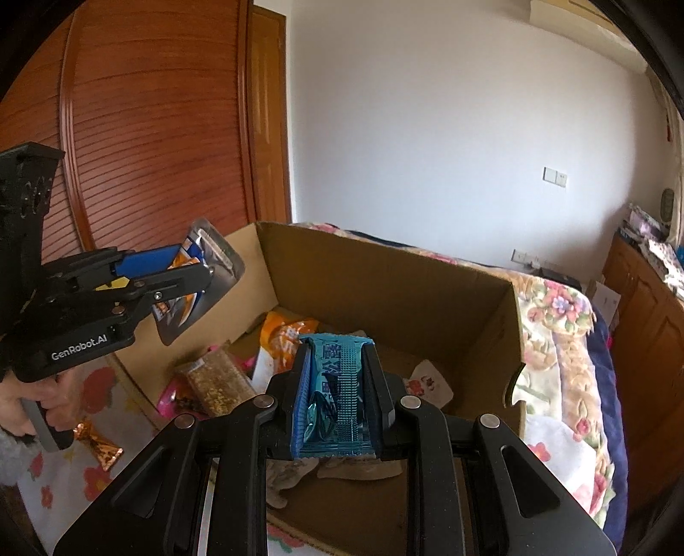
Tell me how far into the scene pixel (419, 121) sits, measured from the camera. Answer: about 1.368 meters
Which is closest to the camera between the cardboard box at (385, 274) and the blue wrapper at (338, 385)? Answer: the blue wrapper
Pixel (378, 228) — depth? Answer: about 1.911 meters
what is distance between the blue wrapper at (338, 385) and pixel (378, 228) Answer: about 1.891 meters
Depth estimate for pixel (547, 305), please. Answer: about 0.721 meters
